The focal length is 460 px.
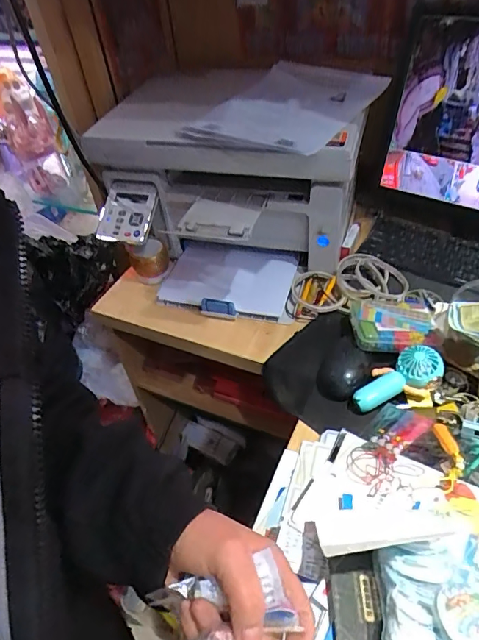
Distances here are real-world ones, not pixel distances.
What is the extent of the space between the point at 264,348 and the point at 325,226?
207 millimetres

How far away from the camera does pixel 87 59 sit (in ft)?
2.654

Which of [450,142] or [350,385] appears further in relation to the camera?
[450,142]

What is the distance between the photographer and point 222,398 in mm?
884

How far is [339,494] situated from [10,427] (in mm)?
359

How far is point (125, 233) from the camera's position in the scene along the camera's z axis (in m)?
0.753

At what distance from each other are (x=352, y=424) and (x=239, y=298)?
10.71 inches

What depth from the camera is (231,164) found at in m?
0.668

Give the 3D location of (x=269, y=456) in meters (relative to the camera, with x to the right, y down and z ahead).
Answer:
(0.076, 0.339, 1.142)

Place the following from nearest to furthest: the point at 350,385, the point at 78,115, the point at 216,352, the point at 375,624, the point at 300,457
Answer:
1. the point at 375,624
2. the point at 300,457
3. the point at 350,385
4. the point at 216,352
5. the point at 78,115

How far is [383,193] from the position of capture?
33.59 inches

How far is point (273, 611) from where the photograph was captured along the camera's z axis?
276mm

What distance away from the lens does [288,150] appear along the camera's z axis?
0.602 meters

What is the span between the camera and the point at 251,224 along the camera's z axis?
64.9cm

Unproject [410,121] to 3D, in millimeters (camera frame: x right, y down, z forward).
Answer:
(282, -328, 758)

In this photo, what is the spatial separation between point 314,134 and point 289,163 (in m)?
0.057

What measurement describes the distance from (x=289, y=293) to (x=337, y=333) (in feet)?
0.376

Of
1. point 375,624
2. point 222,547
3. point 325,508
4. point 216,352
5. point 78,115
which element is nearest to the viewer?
point 222,547

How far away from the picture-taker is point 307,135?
632 millimetres

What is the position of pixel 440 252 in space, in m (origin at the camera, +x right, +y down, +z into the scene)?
(0.332, -0.111, 0.759)

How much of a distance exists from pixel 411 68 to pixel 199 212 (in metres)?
0.373

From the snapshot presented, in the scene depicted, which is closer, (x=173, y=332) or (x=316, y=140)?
(x=316, y=140)

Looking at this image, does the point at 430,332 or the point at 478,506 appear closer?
the point at 478,506
